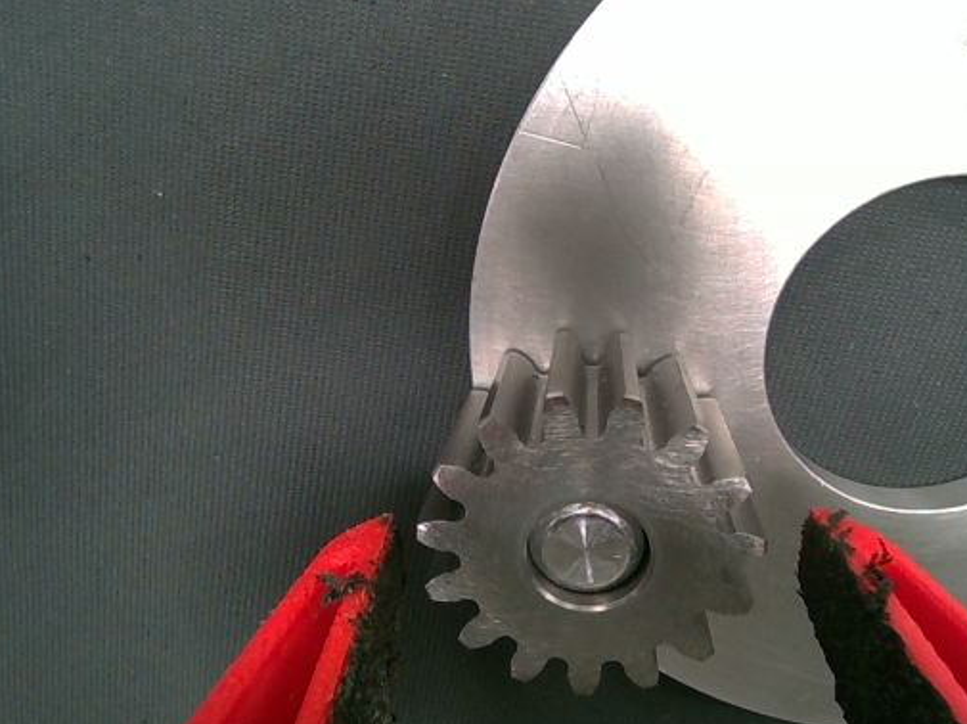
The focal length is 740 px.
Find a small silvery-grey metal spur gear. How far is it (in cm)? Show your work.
Position in the image: (606, 529)
Edge pixels: (439, 466), (743, 560)
Span in pixels = sqrt((743 - 439)**2 + (560 - 466)**2) = 318 px
Real span ~ 3.7 cm
Distance = focal length * real span / span in pixels = 740 * 3.7 / 318 = 8.6 cm
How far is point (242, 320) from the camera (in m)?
0.119
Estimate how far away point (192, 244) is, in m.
0.115
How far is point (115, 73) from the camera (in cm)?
10.8
